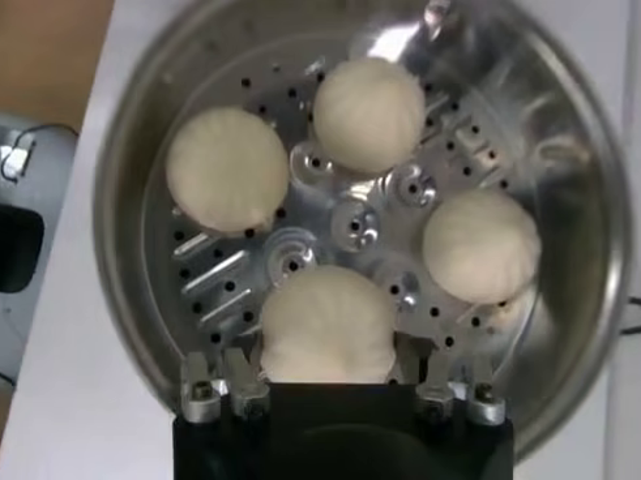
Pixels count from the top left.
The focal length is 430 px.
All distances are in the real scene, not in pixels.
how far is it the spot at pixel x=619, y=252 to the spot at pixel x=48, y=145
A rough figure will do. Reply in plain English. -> Around 1.05 metres, point to point.
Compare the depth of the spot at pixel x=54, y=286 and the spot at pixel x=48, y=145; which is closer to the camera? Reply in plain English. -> The spot at pixel x=54, y=286, by the look of it.
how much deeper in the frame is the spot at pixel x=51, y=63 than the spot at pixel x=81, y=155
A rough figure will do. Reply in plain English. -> Around 0.70 metres, I think.
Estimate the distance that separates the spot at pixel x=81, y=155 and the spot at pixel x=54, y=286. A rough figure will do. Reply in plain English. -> Roughly 0.13 metres.
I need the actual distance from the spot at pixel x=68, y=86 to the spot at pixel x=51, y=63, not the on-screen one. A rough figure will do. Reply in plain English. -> Looks like 0.08 metres.
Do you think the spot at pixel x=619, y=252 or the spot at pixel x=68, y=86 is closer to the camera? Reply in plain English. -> The spot at pixel x=619, y=252 is nearer.
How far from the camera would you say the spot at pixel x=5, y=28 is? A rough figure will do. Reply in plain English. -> About 1.10 metres.
